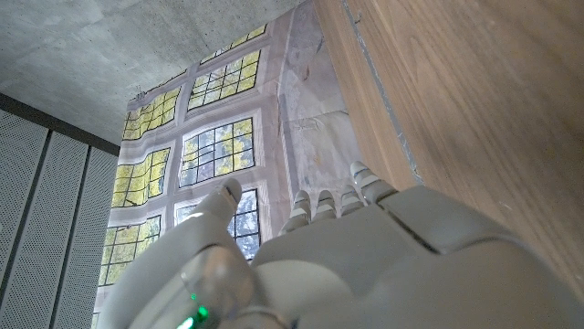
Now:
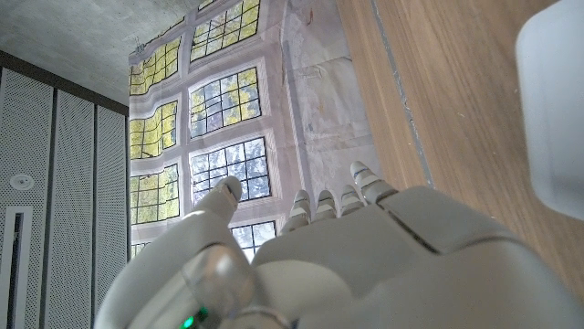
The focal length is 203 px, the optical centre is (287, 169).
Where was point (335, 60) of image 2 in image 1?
[331, 114]
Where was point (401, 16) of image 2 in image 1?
[406, 80]
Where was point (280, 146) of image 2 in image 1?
[274, 200]
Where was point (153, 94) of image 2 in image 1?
[147, 140]
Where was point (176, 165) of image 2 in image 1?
[160, 217]
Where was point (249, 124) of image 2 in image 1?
[242, 175]
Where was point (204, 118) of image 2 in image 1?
[196, 167]
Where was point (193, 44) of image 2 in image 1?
[192, 94]
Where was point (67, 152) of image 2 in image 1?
[49, 195]
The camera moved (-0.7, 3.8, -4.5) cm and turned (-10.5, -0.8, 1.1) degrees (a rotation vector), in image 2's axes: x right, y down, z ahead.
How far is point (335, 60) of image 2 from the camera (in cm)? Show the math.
Same point in image 1: (331, 114)
Lens distortion: small, but non-square pixels can throw off triangulation
Estimated depth ≈ 61.2 cm
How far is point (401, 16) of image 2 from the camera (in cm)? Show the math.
Same point in image 1: (406, 80)
Lens distortion: small, but non-square pixels can throw off triangulation
Estimated depth ≈ 24.3 cm
